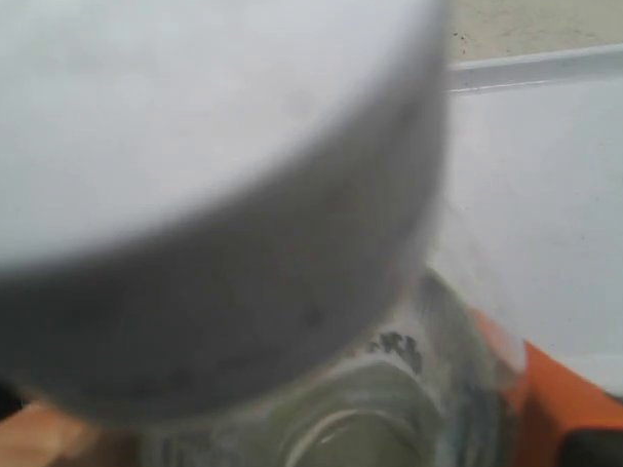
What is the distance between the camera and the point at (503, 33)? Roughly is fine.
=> Roughly 32 centimetres.
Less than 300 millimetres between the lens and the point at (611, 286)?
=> Yep.
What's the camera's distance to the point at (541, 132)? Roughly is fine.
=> I'd estimate 28 centimetres.
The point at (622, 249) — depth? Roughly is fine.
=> Roughly 24 centimetres.
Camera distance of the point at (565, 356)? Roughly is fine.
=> The camera is 23 centimetres from the point at (565, 356).
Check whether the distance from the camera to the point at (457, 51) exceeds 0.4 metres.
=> Nope.
